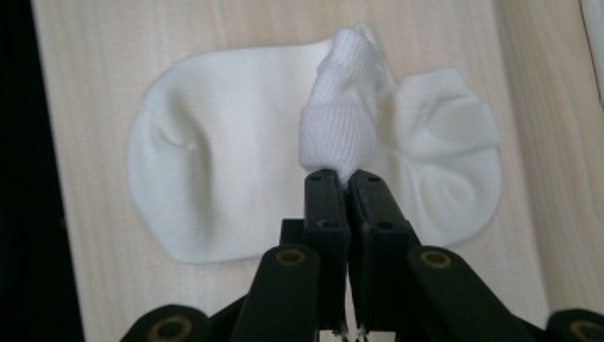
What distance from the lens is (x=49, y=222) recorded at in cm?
25.5

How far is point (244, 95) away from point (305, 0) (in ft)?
0.17

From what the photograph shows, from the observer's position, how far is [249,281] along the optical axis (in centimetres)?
16.0

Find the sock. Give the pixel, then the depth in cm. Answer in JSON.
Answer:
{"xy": [225, 185], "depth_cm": 16.2}

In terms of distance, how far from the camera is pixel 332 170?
11.1cm

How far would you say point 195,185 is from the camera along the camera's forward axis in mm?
162

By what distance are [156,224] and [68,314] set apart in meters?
0.15

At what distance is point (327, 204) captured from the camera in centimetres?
8.5

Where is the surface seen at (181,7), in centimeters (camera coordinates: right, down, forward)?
(-5.4, -7.4, 16.5)

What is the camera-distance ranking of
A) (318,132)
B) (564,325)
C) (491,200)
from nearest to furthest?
(564,325) < (318,132) < (491,200)

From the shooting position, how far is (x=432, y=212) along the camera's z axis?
0.16 m

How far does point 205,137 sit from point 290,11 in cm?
6.8

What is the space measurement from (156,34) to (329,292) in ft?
0.47

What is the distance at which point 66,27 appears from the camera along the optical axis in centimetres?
16.6

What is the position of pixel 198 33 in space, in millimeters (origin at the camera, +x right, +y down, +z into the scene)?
(-46, -62, 165)

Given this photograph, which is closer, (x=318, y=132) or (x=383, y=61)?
(x=318, y=132)

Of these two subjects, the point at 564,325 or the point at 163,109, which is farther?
the point at 163,109

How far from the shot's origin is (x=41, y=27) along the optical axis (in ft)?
0.55
